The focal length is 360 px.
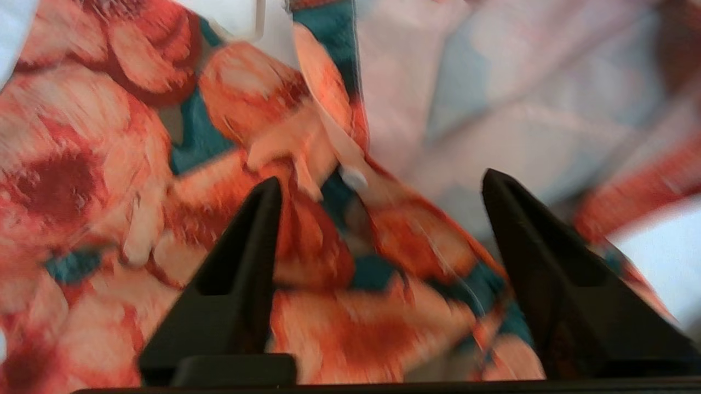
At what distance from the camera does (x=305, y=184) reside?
167mm

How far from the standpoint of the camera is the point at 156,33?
170mm

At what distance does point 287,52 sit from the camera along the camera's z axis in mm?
181

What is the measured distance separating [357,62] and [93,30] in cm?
13.1

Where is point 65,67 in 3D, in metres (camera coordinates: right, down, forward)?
(-0.135, -0.065, 0.167)

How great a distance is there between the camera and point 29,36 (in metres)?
0.162

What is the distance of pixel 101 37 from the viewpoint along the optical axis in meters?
0.167

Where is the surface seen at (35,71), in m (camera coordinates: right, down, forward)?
(-0.147, -0.062, 0.165)

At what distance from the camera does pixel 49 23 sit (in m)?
0.162

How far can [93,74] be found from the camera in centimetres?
17.0

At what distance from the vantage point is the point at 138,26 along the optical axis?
0.168m

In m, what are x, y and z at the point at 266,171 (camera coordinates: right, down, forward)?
(-0.041, -0.016, 0.173)

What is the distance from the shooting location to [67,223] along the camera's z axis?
16.6 centimetres
